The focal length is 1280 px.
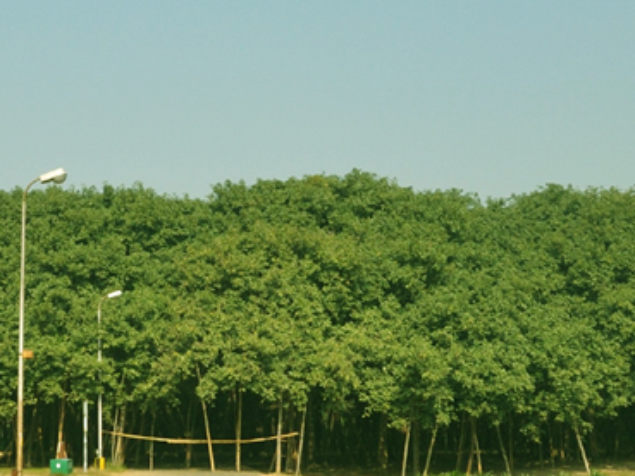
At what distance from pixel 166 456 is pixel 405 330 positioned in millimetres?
15105

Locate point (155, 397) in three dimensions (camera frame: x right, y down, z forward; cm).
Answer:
(-676, 668, 5289)

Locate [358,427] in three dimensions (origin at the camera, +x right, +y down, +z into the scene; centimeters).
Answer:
(195, 920, 6240)

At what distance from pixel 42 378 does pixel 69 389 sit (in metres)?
1.74

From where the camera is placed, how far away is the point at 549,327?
56.8 meters

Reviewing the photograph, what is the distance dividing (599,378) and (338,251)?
12.7m

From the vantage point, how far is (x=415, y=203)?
2553 inches

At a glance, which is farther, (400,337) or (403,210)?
(403,210)

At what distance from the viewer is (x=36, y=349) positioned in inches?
2014

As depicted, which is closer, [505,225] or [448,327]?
[448,327]

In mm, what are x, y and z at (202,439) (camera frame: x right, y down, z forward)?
(-5591, 9723, 61416)

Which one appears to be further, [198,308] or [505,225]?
[505,225]

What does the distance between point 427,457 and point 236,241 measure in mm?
13001

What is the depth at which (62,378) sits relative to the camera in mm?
52121

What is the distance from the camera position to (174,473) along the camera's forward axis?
4960 centimetres

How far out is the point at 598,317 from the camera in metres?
61.1

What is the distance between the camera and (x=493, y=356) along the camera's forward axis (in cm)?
5305

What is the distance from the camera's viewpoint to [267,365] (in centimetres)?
5205

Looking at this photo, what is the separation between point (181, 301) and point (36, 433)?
10.4m

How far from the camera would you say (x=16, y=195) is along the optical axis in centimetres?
6441

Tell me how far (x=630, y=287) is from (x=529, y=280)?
17.1ft
